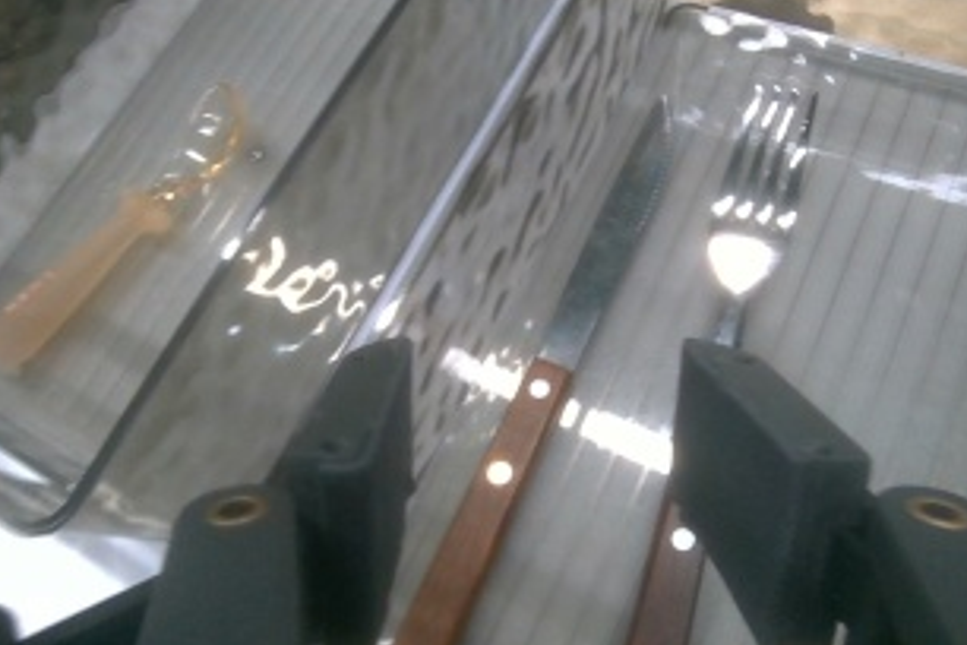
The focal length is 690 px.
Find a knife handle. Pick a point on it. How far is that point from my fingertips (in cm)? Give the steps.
Where the fingertips would meet: at (536, 385), depth: about 11.2 cm
Knife handle: at (431, 637), depth: about 19.0 cm
Forward = object depth - fingertip depth = 19.0 - 11.2 = 7.8 cm
Right of the fingertips: about -2.3 cm
Down from the fingertips: about 7.5 cm
Straight-line distance = sqrt(forward^2 + right^2 + down^2) = sqrt(7.8^2 + (-2.3)^2 + 7.5^2) = 11.1 cm
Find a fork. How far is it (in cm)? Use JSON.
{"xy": [756, 210], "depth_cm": 22.6}
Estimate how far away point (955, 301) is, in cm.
20.6
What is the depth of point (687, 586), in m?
0.19
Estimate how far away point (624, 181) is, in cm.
23.7
